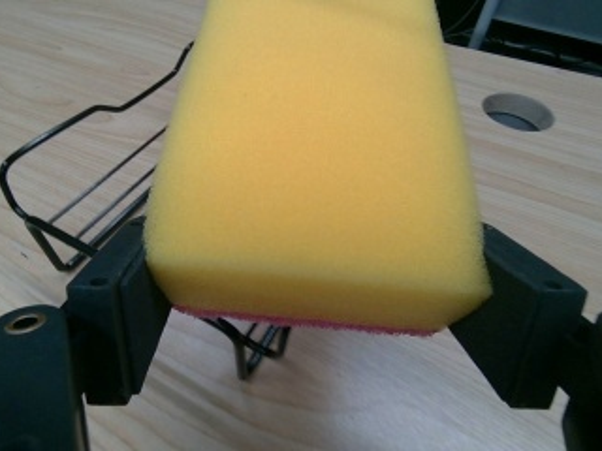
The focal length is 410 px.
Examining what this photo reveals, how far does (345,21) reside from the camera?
0.345ft

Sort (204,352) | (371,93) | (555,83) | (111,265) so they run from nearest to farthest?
(111,265) < (371,93) < (204,352) < (555,83)

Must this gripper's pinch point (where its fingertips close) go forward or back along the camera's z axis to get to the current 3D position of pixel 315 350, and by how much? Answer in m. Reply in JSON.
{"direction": "forward", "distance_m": 0.068}

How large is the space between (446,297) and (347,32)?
0.222 ft

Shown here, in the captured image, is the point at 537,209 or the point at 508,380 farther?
the point at 537,209

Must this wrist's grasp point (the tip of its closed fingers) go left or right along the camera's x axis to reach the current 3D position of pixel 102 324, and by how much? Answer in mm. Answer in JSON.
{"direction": "left", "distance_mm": 32}

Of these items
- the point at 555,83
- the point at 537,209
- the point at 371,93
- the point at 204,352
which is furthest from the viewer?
the point at 555,83

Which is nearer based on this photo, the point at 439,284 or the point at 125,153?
the point at 439,284

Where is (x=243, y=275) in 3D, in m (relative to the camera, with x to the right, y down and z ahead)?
(-0.010, 0.009, 0.073)

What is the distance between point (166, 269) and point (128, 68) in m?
0.316

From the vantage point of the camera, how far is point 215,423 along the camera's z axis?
0.517 feet

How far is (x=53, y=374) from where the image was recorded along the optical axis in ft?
0.170

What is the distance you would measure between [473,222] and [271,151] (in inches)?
1.65

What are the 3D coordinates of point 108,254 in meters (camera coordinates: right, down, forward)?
(-0.036, 0.005, 0.073)

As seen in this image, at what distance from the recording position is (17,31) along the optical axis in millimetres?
367

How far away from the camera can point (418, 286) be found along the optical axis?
7.5 centimetres

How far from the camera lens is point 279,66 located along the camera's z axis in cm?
9.4

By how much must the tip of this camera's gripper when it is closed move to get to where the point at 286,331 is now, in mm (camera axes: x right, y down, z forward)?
(-6, 41, 71)

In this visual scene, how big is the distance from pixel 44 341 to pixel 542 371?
0.081m

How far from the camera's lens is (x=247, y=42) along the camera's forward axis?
97mm

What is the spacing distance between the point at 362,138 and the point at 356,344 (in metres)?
0.121

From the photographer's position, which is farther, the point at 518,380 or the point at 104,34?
the point at 104,34

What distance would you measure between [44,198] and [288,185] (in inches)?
8.34

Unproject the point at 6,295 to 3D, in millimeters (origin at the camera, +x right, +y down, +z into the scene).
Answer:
(-143, 34, 187)

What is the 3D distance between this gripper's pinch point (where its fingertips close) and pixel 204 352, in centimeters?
9.0

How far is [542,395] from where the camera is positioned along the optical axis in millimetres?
75

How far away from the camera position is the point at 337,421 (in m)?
0.162
